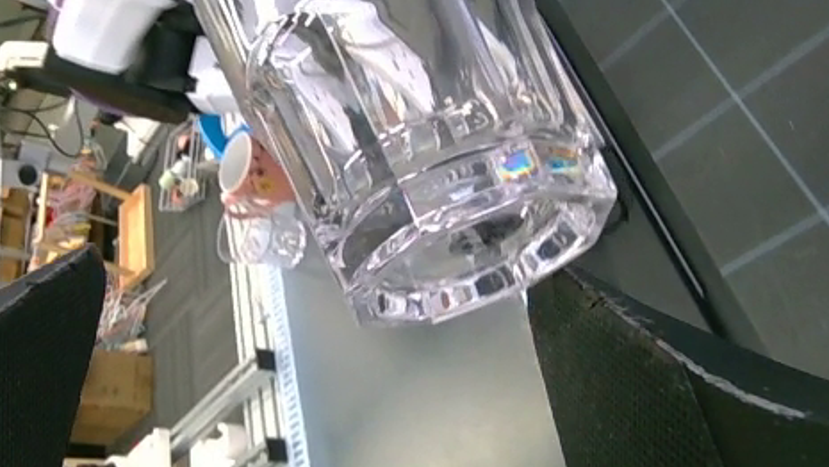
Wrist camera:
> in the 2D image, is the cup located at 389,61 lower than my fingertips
No.
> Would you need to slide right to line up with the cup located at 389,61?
Yes.
